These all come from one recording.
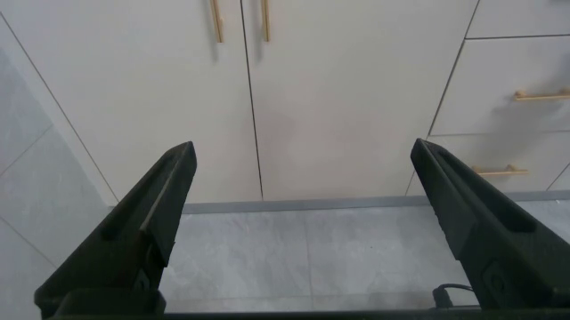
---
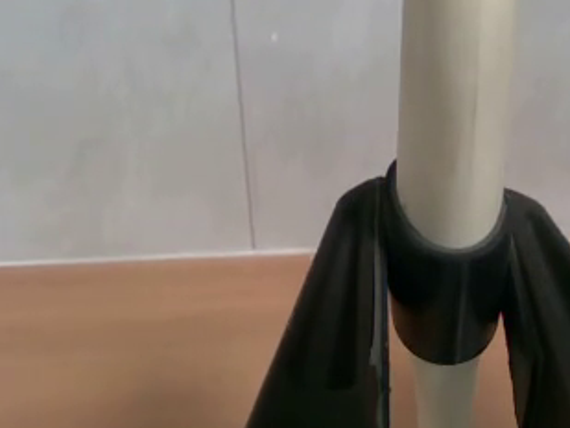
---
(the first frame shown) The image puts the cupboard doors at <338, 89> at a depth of 61.6 cm.
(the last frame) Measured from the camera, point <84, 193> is 71.9 cm away.
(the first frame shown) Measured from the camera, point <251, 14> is 50.6 cm away.
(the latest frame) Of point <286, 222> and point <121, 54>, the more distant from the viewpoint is point <286, 222>.
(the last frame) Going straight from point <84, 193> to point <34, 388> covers 23.0 cm.
